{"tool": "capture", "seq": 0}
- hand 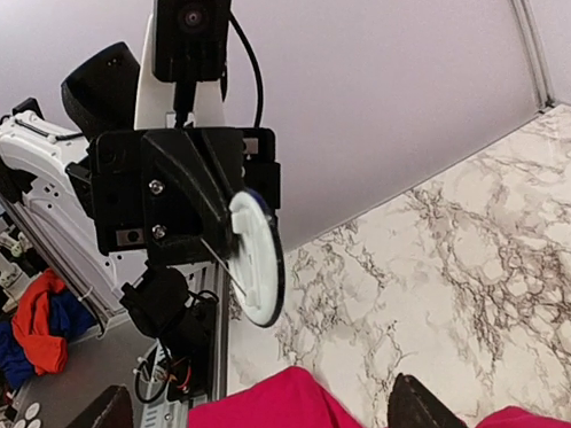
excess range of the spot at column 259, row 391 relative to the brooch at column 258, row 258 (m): 0.320
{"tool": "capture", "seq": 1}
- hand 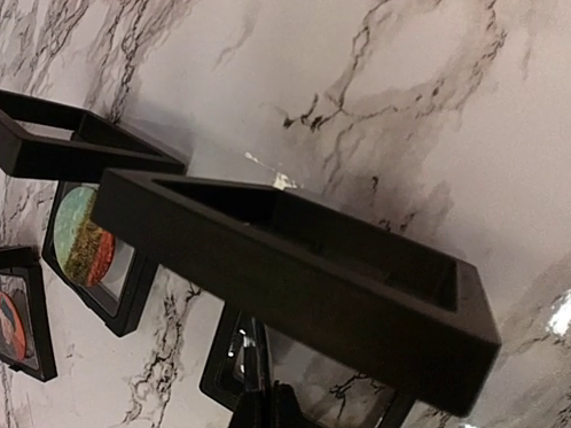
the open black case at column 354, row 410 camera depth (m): 0.122
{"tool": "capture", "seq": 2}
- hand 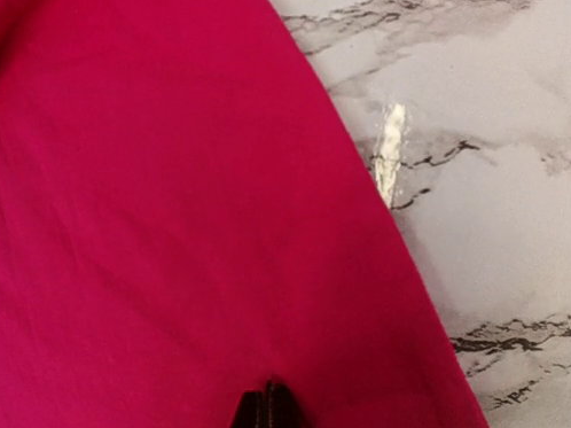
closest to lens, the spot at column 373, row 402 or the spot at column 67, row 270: spot at column 373, row 402
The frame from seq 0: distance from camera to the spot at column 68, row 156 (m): 0.334
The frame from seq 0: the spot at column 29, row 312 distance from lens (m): 0.742
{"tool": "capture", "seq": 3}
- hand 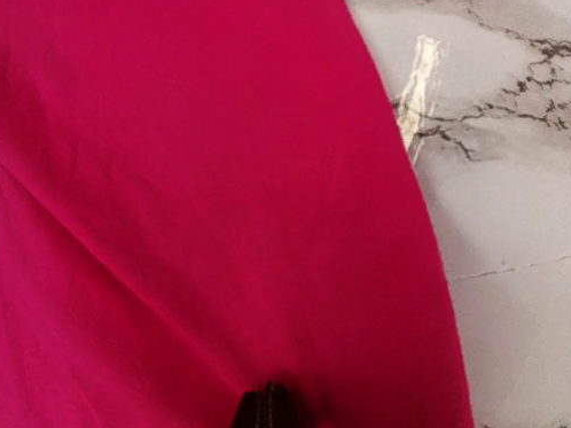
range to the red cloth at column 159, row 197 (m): 0.105
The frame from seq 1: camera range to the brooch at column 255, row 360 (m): 0.103
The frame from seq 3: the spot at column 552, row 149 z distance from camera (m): 0.078
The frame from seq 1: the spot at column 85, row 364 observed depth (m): 0.180
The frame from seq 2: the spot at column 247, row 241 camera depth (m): 0.101
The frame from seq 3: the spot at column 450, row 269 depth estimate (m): 0.085
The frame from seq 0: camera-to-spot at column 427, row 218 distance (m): 0.560
